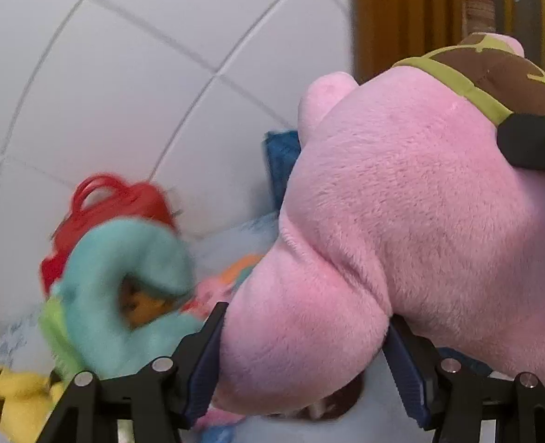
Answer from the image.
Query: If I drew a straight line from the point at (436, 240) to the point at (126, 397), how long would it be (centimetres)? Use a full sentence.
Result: A string stretched from the point at (436, 240) to the point at (126, 397) would measure 10.7cm.
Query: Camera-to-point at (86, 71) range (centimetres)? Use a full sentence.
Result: In this image, the depth of the point at (86, 71) is roughly 47.7cm.
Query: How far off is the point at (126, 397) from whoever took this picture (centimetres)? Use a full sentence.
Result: The distance from the camera to the point at (126, 397) is 6.3cm.
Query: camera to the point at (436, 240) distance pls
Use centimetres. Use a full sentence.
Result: The point at (436, 240) lies at roughly 8.0cm from the camera.
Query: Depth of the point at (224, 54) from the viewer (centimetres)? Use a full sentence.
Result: Relative to the camera, the point at (224, 54) sits at a depth of 61.4cm.
